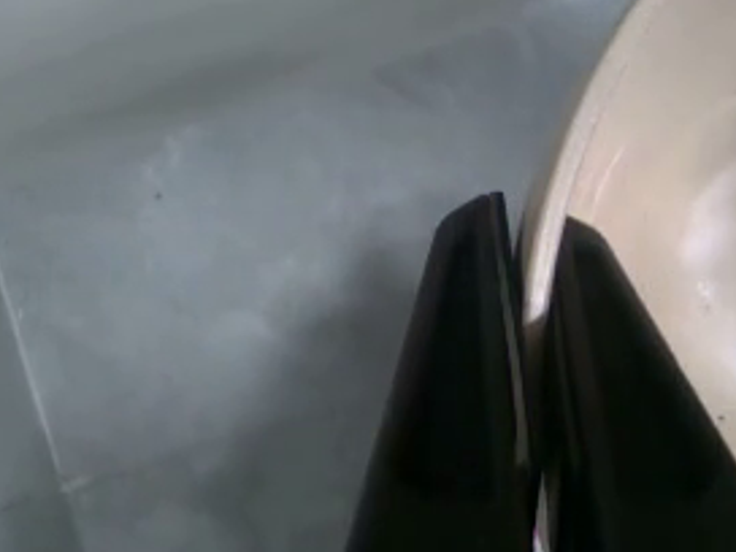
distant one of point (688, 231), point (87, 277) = Point (87, 277)
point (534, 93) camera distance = 664 mm
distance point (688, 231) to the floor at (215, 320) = 545 mm
